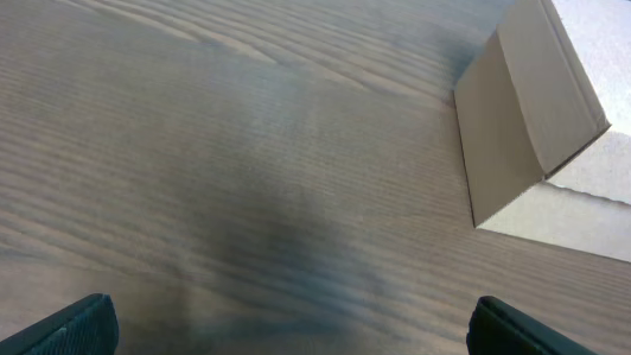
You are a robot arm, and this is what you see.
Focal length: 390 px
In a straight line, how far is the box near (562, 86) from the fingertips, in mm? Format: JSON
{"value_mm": 188}

